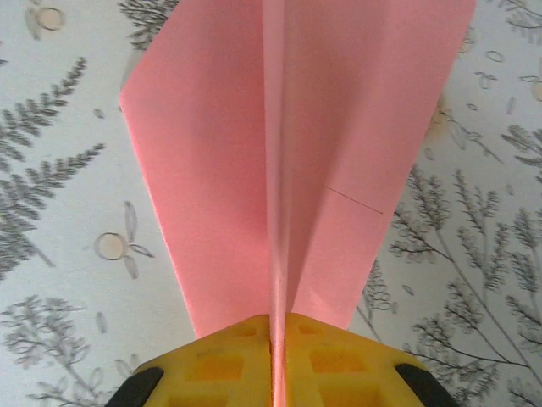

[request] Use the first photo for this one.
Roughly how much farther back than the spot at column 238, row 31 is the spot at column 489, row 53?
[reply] Just about 1.0 in.
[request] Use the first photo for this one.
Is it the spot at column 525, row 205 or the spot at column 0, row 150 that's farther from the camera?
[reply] I'd go with the spot at column 525, row 205.
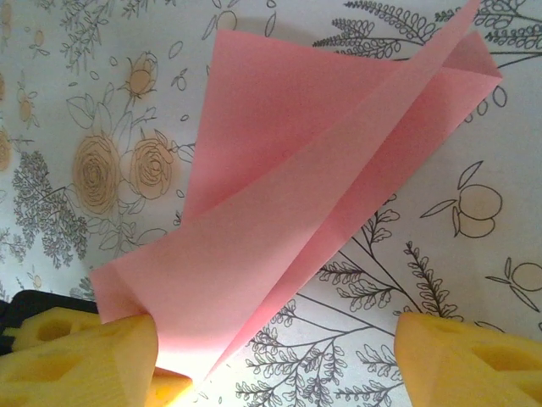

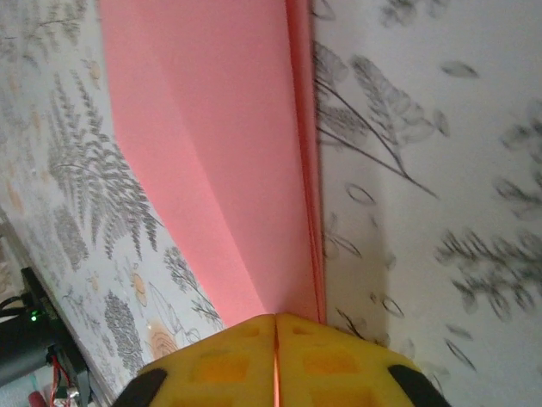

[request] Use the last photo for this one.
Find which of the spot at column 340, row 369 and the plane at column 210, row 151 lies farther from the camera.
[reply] The plane at column 210, row 151, it's more distant.
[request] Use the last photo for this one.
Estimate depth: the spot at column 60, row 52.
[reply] Its depth is about 6.7 in.
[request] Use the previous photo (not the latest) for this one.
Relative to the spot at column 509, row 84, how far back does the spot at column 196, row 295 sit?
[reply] Around 0.8 in, I think.
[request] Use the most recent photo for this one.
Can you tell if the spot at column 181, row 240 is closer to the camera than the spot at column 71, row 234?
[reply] yes
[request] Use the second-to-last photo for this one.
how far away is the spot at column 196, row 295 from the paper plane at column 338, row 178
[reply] About 2.1 in, straight-line.
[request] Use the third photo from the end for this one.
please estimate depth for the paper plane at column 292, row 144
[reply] Looks like 4.4 in.
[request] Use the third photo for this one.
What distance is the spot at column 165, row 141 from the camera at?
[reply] That's 4.5 in.
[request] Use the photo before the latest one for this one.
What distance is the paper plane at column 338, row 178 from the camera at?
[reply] Estimated at 3.5 in.
